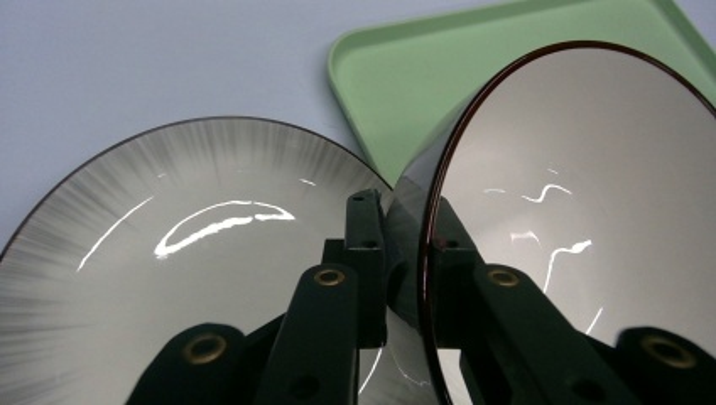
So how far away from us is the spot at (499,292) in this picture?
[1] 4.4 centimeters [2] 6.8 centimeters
2

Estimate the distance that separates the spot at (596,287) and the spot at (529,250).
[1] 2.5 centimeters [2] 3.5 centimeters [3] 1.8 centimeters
2

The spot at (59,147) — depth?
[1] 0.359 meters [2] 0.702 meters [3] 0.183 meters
3

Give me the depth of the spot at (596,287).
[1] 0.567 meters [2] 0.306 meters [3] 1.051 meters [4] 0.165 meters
4

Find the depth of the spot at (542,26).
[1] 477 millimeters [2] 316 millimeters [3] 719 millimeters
2

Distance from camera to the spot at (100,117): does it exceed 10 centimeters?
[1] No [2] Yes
2

